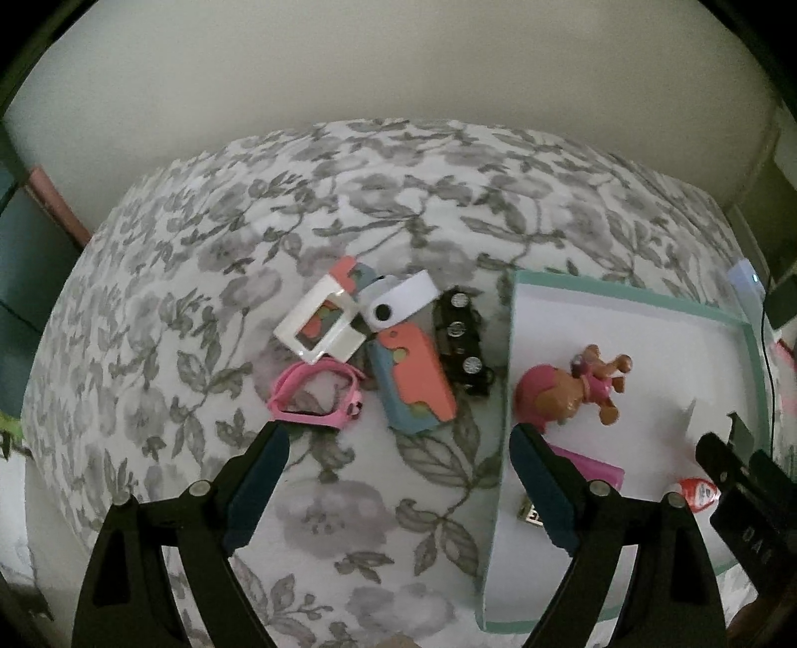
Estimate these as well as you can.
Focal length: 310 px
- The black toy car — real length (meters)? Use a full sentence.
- The length of the black toy car is about 0.069 m.
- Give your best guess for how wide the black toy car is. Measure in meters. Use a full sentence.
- A grasp on the black toy car requires a jaw opening of about 0.027 m.
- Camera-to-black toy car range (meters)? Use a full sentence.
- From the viewpoint of this photo, the black toy car is 0.188 m away.
